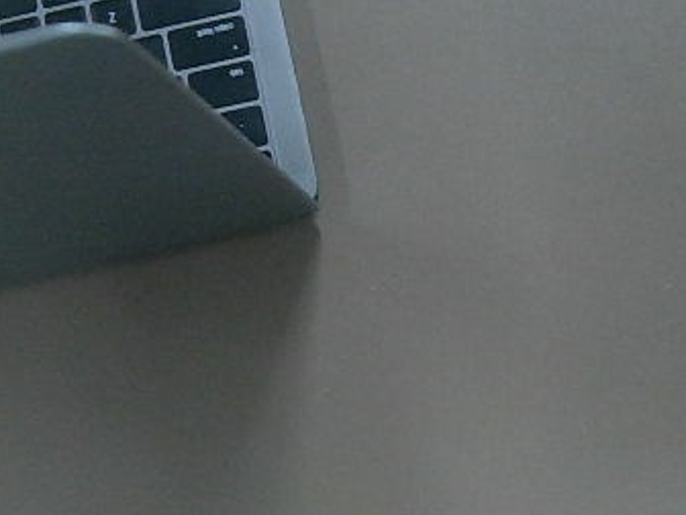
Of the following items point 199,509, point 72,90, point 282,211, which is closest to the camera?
point 72,90

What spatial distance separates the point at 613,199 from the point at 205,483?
0.194 meters

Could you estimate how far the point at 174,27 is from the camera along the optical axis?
0.383 m

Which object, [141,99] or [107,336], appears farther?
[107,336]

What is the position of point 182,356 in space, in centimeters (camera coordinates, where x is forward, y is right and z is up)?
(38.0, -6.3, -3.9)

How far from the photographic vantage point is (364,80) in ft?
1.244

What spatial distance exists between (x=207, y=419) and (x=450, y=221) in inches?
4.86

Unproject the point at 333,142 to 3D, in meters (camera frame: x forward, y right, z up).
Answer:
(0.379, -0.003, 0.046)

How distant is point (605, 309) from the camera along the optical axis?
0.357 m

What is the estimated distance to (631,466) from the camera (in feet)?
1.149

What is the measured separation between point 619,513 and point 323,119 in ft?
0.628

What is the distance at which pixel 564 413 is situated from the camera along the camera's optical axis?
356 mm

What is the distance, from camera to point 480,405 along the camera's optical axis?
1.184 ft

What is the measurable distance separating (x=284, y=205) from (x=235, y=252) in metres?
0.047

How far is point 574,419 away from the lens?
35.5 cm

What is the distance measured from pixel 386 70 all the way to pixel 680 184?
0.407 feet

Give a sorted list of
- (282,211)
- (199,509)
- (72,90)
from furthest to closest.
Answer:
(199,509)
(282,211)
(72,90)

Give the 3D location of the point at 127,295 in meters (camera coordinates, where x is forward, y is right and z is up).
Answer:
(0.386, -0.086, -0.015)

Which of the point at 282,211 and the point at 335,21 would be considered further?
the point at 335,21

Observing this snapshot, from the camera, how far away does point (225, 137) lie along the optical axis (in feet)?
0.801

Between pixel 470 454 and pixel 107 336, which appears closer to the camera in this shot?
pixel 470 454

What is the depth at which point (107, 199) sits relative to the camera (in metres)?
0.283
